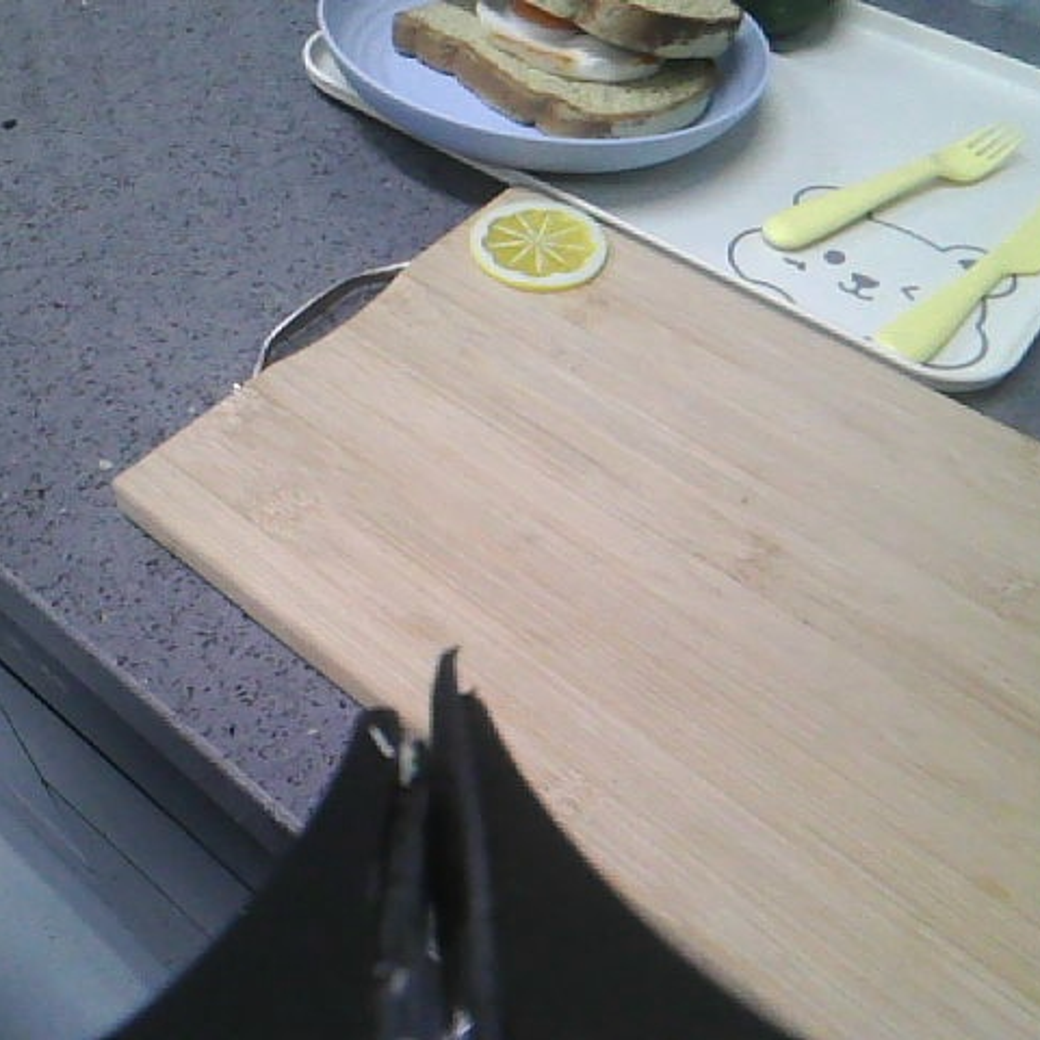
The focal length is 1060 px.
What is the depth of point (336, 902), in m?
0.08
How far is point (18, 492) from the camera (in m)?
0.39
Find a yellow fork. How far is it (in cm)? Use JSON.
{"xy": [889, 185], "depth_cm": 50.0}
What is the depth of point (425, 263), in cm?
44.9
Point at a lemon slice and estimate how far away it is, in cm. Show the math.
Location: (536, 243)
Edges: (471, 245), (607, 245)
Apparent span = 607 - 471 = 136 px
True span ≈ 5.8 cm
Distance = focal length × true span / apparent span = 1060 × 5.8 / 136 = 45.2 cm
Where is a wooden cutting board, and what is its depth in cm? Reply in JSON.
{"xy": [674, 586], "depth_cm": 35.0}
